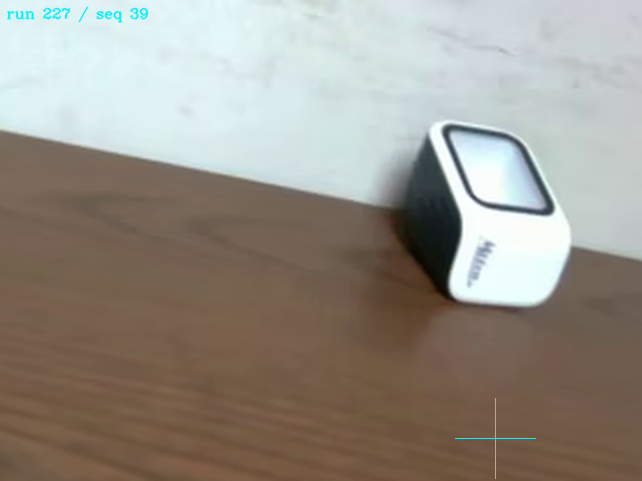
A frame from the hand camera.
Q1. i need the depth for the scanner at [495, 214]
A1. approximately 47.5 centimeters

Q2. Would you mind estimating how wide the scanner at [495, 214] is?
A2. approximately 12.8 centimeters

